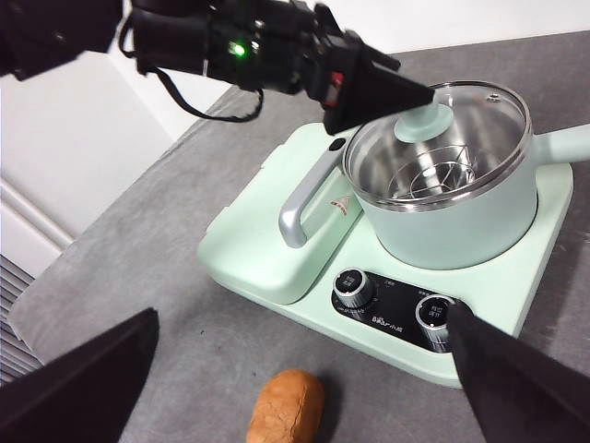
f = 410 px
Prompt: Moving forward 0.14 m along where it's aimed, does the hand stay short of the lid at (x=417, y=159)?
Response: yes

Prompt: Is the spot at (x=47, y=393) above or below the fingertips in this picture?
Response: below

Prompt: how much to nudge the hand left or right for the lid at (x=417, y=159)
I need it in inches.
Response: right 4.0

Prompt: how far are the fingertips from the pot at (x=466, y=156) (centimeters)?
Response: 28.9

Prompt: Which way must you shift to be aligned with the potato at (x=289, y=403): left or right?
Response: left

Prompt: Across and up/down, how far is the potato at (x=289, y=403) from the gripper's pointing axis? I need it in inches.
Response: left 0.5, down 8.3

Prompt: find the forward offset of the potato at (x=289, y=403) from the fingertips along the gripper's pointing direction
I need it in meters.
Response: 0.178

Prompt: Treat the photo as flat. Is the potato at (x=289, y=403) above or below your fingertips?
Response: below

